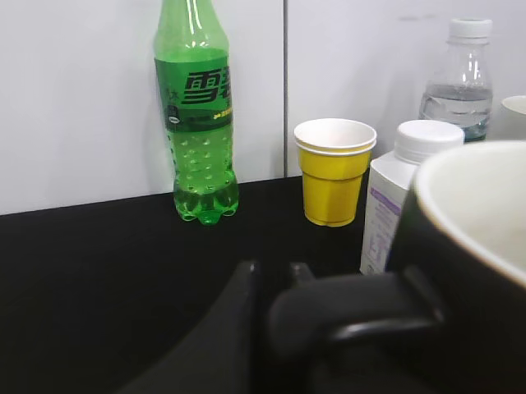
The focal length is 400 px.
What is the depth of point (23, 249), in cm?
34.4
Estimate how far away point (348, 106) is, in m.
0.436
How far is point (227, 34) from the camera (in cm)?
37.0
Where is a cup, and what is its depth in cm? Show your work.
Pixel: (325, 185)
Edge pixels: (335, 119), (335, 226)
Span in pixels = 226 - 119 = 107 px
Physical span ≈ 10.1 cm
Depth = focal length · physical span / span in pixels = 400 · 10.1 / 107 = 37.8 cm
